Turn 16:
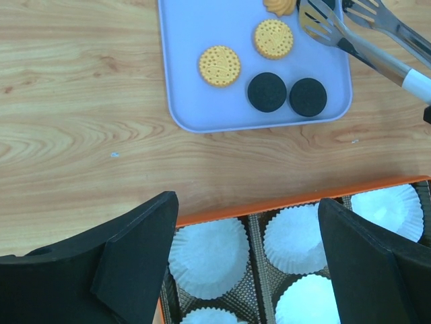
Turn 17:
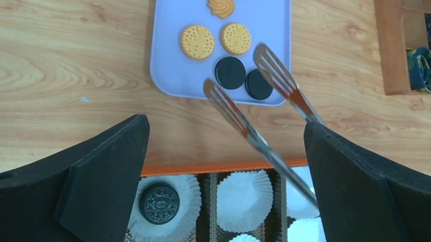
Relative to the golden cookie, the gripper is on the left.
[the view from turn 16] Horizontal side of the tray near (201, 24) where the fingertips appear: right
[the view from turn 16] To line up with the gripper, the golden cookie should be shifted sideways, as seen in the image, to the right.
